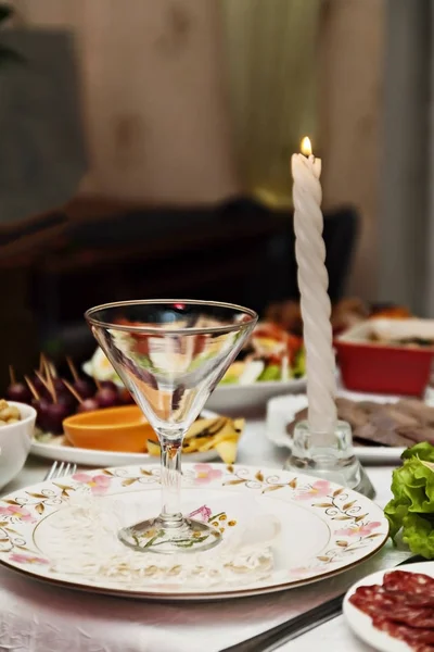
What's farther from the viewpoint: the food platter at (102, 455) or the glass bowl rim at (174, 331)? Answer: food platter
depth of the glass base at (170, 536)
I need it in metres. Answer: 0.980
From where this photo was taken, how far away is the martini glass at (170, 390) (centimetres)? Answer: 95.4
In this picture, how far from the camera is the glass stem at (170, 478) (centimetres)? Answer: 99.3
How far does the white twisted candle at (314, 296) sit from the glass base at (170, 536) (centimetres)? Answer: 20.7
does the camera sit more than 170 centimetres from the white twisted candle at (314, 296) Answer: Nope
